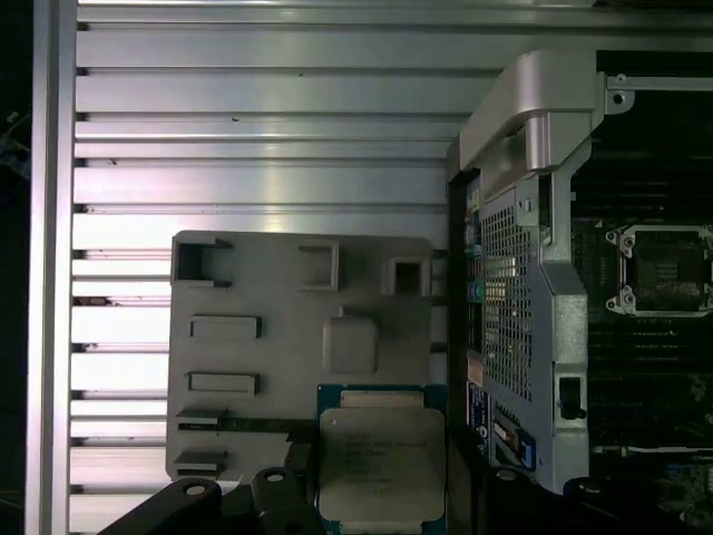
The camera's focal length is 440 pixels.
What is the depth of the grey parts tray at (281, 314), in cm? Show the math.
True size ≈ 21.9 cm
Edges: (169, 354), (431, 362)
Size in pixels = √((431 - 169)² + (362 - 354)²) = 262 px
Distance = focal length × true size / size in pixels = 440 × 21.9 / 262 = 36.8 cm
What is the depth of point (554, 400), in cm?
20.8
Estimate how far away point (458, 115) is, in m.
0.381
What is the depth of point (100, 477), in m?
0.372
